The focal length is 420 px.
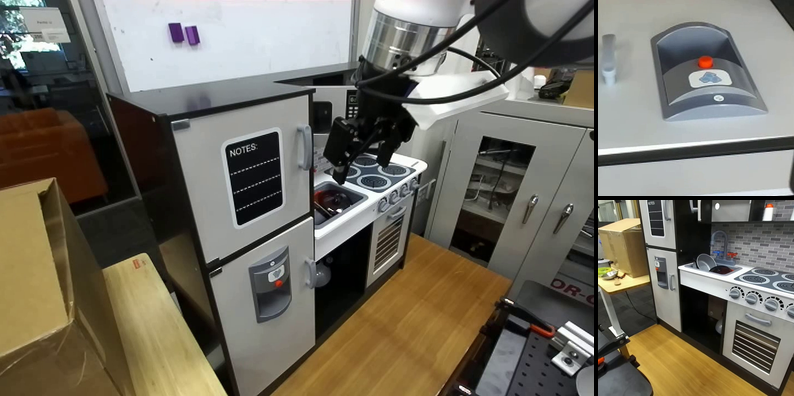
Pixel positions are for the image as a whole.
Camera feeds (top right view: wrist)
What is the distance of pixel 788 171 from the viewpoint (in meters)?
0.407

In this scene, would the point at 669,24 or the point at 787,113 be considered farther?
the point at 669,24

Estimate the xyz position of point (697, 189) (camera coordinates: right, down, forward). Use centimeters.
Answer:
(0.0, 8.3, 38.8)

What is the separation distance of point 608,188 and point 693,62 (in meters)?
0.191

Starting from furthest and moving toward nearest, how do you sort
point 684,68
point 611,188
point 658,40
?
1. point 658,40
2. point 684,68
3. point 611,188

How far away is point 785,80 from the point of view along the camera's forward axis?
51.6 cm

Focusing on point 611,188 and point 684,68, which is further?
point 684,68

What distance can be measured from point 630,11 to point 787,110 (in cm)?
33.2

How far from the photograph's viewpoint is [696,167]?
1.341 feet

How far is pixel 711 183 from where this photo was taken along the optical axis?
1.297 feet

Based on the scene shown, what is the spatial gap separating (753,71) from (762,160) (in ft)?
0.487

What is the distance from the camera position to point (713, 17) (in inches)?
25.80

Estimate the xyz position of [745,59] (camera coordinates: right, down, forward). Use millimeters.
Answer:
(59, -48, 555)

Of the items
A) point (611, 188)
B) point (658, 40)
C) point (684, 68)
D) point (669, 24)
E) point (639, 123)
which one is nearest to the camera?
point (611, 188)

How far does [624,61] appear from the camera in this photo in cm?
55.7

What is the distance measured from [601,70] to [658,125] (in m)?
0.137

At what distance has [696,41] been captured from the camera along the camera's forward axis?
23.01 inches

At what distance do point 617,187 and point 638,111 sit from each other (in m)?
0.108

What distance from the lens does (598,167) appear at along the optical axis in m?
0.406

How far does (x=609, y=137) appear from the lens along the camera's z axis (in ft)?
1.430

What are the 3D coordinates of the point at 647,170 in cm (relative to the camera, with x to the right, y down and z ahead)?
(-4.7, 7.0, 40.5)

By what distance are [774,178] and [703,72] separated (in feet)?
0.483
